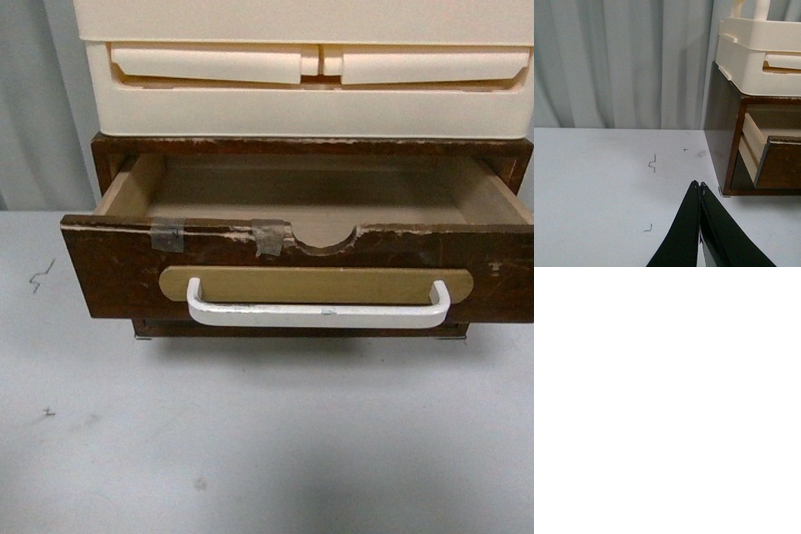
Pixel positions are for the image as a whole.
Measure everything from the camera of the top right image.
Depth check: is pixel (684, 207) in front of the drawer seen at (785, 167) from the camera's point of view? yes
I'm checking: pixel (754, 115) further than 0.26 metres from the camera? yes
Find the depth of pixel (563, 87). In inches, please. 24.8 inches
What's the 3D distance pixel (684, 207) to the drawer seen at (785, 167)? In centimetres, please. 24.4 centimetres
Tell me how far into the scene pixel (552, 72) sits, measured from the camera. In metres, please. 0.607 metres
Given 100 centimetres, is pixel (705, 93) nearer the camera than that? yes
